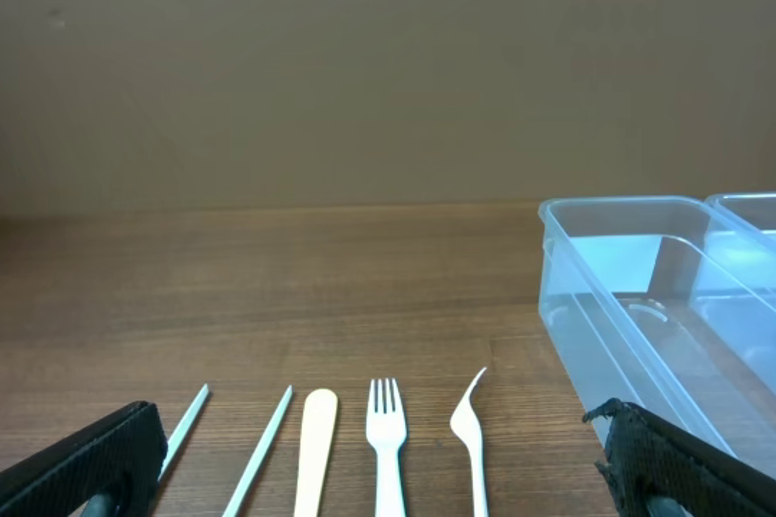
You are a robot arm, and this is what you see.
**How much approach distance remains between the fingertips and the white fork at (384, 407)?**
Approx. 17.2 centimeters.

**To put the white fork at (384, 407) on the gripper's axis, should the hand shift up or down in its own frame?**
Down.

